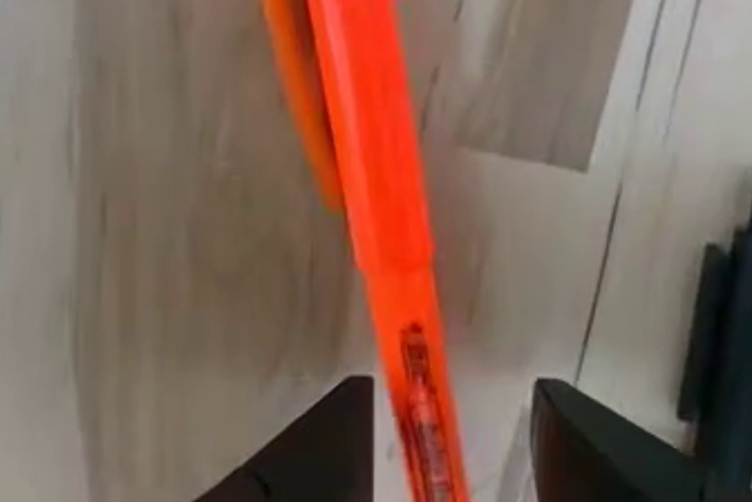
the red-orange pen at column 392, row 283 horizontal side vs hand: Left
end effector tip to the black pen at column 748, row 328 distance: 46 millimetres
